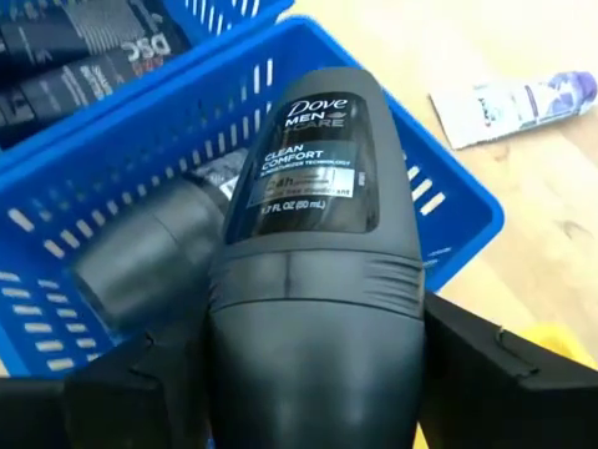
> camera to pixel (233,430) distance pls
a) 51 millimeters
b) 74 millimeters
b
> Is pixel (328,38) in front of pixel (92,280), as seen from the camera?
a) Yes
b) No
b
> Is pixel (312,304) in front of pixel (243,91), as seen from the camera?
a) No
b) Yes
b
